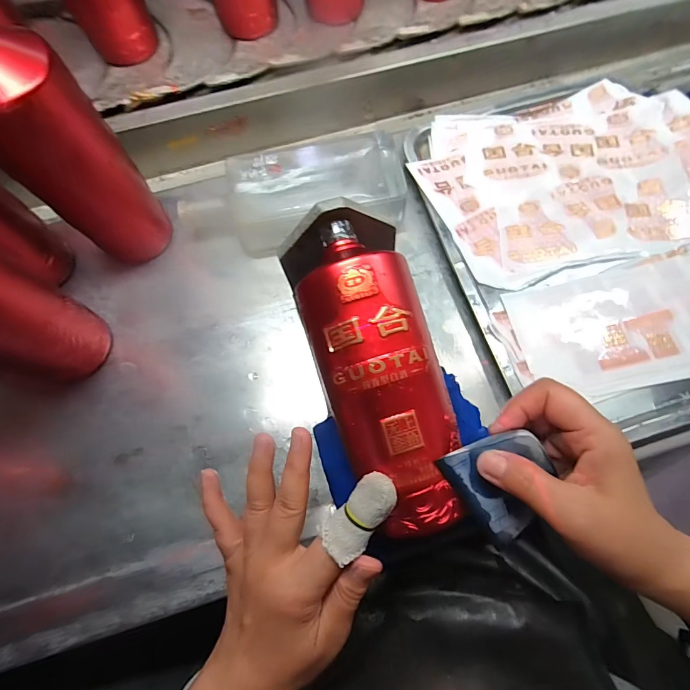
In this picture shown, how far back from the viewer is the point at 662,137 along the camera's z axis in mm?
415

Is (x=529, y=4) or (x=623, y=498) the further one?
(x=529, y=4)

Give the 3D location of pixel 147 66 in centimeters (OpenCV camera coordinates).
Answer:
(-23.5, -33.3, 48.6)

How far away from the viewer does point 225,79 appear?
46.7 cm

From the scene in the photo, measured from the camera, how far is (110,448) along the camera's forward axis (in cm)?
35.8

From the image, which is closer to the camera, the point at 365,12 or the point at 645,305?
the point at 645,305

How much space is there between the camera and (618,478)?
0.651ft

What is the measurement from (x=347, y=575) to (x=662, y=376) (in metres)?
0.329

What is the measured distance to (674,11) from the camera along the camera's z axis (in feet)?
1.508

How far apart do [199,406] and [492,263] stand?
0.320 m

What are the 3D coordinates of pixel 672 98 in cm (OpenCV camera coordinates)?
(36.2, -27.1, 41.8)

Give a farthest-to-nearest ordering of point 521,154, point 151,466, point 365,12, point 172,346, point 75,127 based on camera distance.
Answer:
point 365,12
point 521,154
point 172,346
point 151,466
point 75,127

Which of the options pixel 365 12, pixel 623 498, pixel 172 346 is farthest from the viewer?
pixel 365 12

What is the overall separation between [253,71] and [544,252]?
1.280 feet

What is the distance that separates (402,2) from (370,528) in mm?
606

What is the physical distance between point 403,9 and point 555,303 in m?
0.416

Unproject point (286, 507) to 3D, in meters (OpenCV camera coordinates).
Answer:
(-0.036, 0.103, 0.239)

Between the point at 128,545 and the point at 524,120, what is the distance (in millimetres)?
590

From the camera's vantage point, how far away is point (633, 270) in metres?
0.374

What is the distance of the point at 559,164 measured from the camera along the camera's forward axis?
1.390 feet

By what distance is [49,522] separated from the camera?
0.341 metres

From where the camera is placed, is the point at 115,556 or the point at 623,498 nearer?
the point at 623,498

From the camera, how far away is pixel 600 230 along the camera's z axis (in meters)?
0.396
